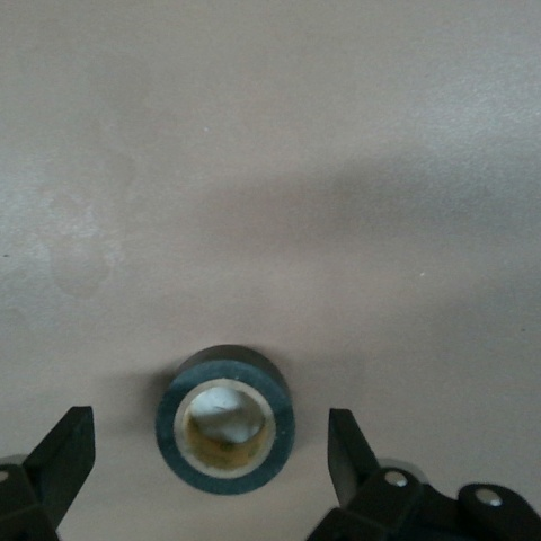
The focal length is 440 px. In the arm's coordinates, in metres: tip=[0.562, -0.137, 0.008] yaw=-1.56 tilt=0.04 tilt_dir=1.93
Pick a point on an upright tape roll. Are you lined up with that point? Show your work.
Upright tape roll: pixel (223, 419)
Spot straight below the gripper: (214, 421)
Offset right in the picture ≈ 0.004 m
Offset up in the picture ≈ 0.001 m
Picture right, in the arm's axes = (cos(yaw), sin(yaw)) = (cos(-1.56), sin(-1.56)) = (0.011, -1.000)
Picture up, in the arm's axes = (-sin(yaw), cos(yaw)) = (1.000, 0.011)
Move = offset right × picture right + offset up × picture up = 0.004 × (0.011, -1.000) + 0.001 × (1.000, 0.011) = (0.001, -0.004) m
Target = tip + move = (0.562, -0.137) + (0.001, -0.004) = (0.563, -0.141) m
Distance to move = √(0.001² + (-0.004)²) = 0.004 m
Lined up (within 0.02 m)? 0.004 < 0.02, so yes
